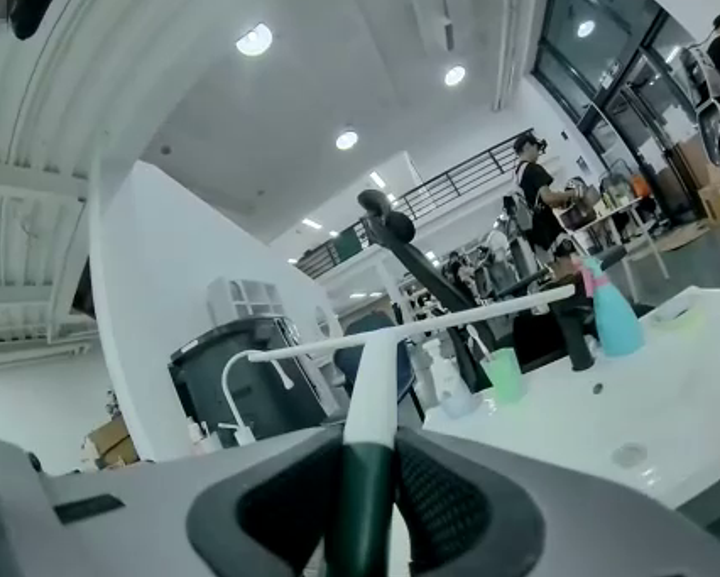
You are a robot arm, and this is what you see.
**So how far away from us is the white blade at (x=418, y=329) in this picture? In meters, please.**
0.18 metres.

**Let me know how far beyond the point at (x=399, y=97) the point at (x=347, y=217) sits along the viewing direction. In meters, please.**
1.96 metres.

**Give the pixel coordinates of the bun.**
Not found.

**How far does the green handle lie from the point of view of this shot? In meters, please.**
0.07 metres.

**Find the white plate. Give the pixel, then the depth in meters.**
Not found.

